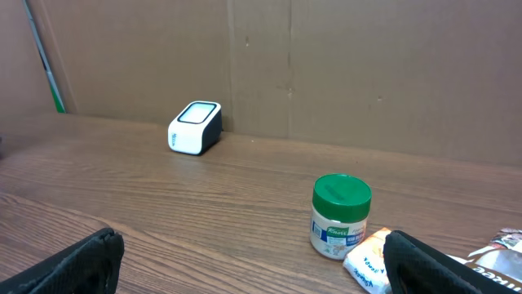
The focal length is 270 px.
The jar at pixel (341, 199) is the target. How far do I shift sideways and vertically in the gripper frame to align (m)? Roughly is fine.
0.09 m right; 0.10 m down
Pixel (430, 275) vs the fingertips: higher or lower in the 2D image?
lower
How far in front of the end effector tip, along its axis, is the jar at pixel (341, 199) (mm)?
170 mm
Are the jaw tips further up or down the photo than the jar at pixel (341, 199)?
down
